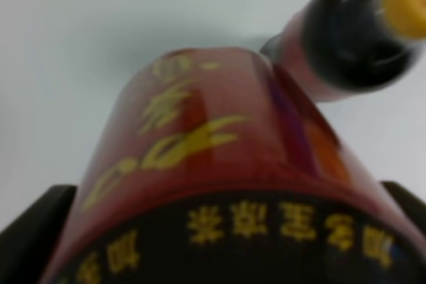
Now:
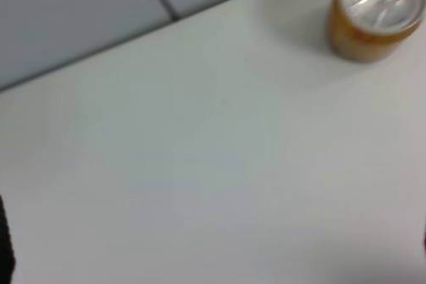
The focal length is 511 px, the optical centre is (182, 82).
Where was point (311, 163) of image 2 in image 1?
out of view
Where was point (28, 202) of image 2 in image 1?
out of view
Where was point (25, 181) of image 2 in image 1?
out of view
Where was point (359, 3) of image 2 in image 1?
out of view
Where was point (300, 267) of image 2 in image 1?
[87, 31]
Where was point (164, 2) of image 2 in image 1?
out of view
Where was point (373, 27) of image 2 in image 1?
out of view
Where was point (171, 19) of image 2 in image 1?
out of view
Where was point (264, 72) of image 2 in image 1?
out of view
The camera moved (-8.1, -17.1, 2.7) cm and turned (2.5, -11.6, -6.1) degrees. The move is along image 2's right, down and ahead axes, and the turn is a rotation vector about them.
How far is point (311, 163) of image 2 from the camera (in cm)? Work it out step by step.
Match in image 1: out of view, so can't triangulate
Depth by eye ≈ 42.0 cm
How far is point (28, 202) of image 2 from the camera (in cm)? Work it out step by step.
Match in image 1: out of view, so can't triangulate
Depth by eye ≈ 45.9 cm
